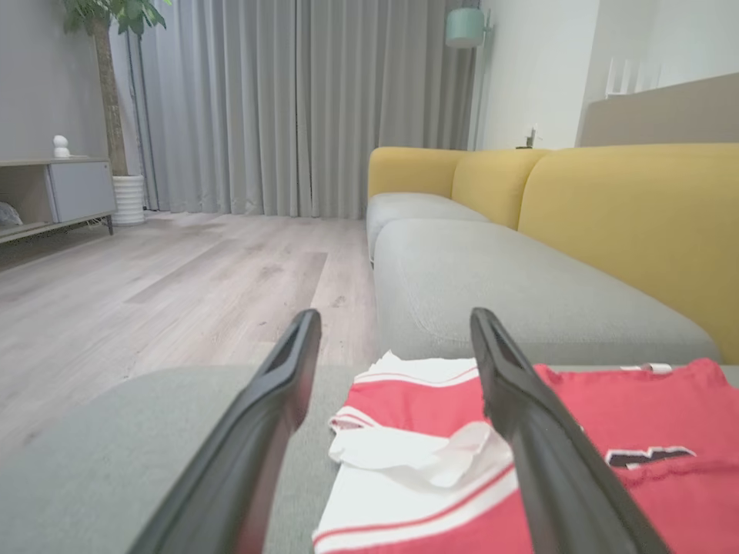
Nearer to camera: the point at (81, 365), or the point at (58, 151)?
the point at (81, 365)
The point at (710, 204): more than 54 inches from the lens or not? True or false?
false
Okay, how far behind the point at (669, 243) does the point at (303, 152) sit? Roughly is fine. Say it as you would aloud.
one hundred nine inches
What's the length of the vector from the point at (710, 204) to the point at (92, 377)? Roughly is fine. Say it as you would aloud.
sixty inches
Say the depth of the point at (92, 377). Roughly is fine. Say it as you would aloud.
forty inches
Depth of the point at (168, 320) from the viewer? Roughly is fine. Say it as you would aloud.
fifty-four inches
